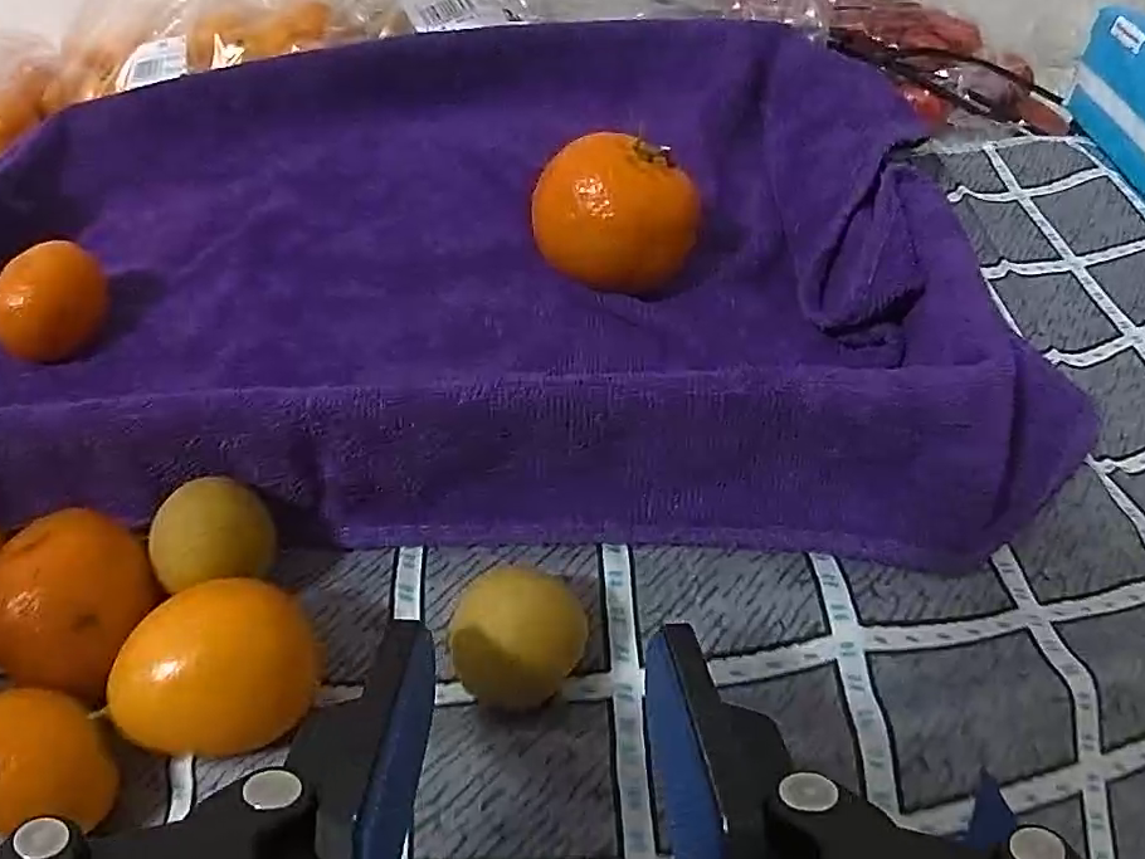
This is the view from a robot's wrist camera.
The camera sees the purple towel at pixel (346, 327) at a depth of 0.208 metres.
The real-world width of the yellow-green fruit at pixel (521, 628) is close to 0.023 metres.
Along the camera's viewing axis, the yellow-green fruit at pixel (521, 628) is 0.130 metres out.
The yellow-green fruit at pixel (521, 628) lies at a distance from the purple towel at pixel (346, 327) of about 0.112 metres.
